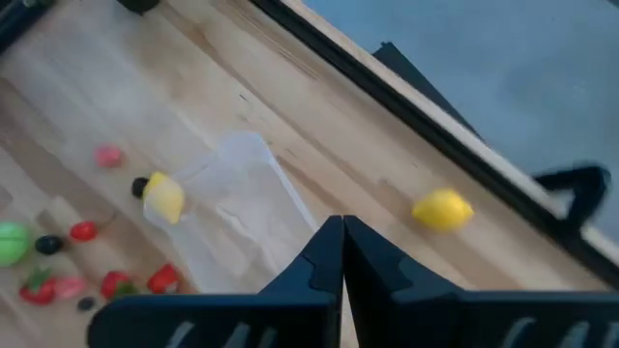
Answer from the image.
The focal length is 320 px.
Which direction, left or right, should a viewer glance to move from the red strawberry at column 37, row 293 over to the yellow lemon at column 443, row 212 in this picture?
Right
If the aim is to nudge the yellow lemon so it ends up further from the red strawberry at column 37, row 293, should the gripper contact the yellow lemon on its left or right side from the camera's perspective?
Left
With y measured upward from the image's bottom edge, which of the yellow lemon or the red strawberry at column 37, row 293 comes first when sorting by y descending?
The yellow lemon
